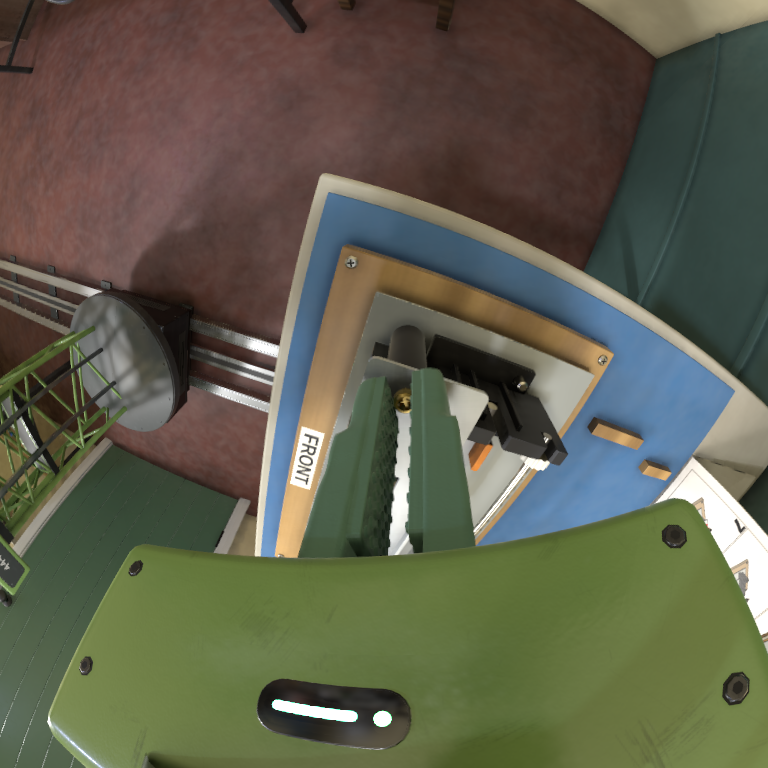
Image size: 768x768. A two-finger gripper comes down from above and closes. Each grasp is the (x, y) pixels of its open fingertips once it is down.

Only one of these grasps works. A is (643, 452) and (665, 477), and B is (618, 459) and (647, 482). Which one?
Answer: A

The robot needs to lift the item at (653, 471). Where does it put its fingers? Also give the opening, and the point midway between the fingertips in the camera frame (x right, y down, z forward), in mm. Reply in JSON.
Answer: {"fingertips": [[642, 480], [664, 453]], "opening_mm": 33, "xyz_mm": [242, 75, 238]}

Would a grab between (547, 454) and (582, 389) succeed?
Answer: No

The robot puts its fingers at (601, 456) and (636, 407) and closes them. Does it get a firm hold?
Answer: Yes

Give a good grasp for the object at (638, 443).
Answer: [[603, 447], [627, 414]]

